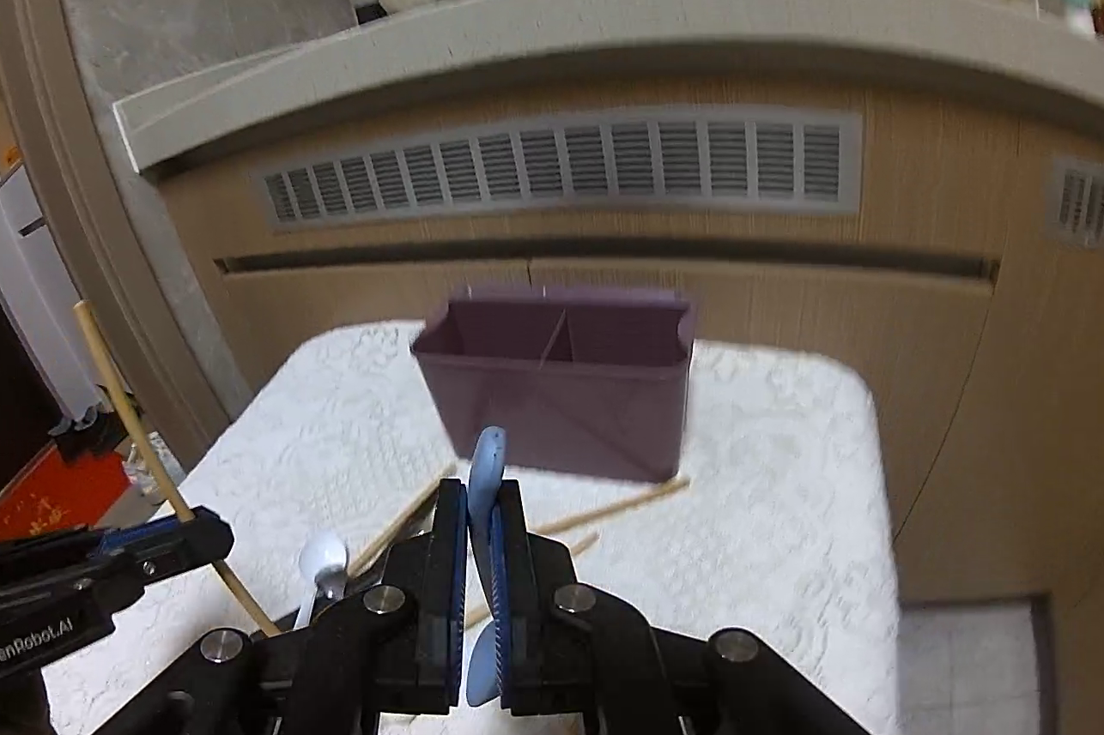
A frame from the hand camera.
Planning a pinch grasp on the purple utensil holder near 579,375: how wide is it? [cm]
Probably around 17.8 cm.
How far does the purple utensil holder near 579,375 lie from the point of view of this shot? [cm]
30.8 cm from the camera.
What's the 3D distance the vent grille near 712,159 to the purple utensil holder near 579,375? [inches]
Just about 8.1 in.
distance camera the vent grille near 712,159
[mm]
Roughly 354 mm.
